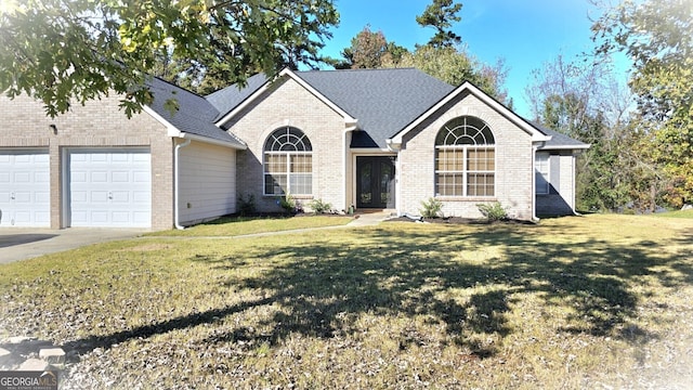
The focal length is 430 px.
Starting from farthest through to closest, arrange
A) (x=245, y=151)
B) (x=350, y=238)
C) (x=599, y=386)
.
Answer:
(x=245, y=151) → (x=350, y=238) → (x=599, y=386)

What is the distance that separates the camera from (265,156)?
18.3 m

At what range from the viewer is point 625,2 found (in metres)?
7.60

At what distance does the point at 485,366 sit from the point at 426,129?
43.4 ft

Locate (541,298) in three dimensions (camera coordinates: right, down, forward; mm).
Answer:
(2643, 1398, 5859)

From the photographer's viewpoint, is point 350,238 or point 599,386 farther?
point 350,238

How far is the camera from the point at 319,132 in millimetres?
17859

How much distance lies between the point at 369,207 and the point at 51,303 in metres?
15.3

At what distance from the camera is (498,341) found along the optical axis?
4383 millimetres

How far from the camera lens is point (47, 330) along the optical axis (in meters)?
4.75

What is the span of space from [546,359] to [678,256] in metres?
7.43

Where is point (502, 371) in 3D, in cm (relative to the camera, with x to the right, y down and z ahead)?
(136, 152, 375)

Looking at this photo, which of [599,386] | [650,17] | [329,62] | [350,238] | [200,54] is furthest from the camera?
[329,62]

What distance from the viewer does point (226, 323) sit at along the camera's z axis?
4922mm

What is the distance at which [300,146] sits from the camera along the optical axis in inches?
714

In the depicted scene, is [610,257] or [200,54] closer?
[200,54]

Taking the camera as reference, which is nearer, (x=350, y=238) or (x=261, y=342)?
(x=261, y=342)

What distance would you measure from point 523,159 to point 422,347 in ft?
43.4

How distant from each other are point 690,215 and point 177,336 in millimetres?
23503

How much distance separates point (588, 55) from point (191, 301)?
28.9ft

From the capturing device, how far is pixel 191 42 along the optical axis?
3.73 m

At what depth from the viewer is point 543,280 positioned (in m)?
6.90

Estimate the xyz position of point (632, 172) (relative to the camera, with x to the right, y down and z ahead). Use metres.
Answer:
(17.76, -1.38, 26.88)
